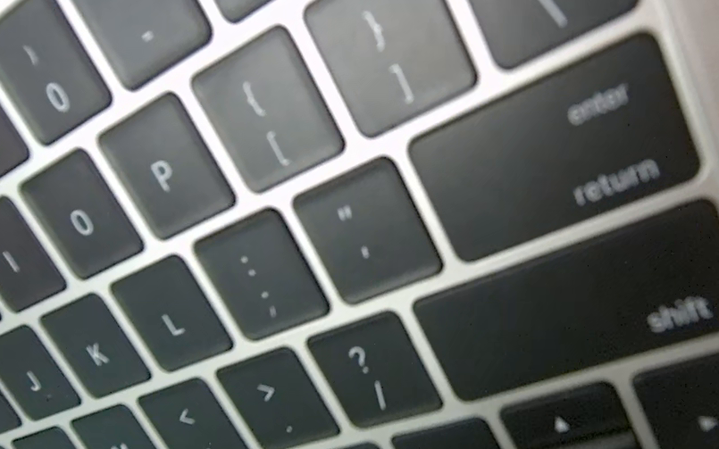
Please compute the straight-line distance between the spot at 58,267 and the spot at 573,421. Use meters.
0.086 meters
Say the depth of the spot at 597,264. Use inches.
2.7 inches
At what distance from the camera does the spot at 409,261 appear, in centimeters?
8.0 centimeters
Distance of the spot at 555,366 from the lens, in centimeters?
7.7 centimeters
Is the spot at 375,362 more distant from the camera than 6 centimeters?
yes
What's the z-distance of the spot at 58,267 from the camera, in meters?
0.110 meters
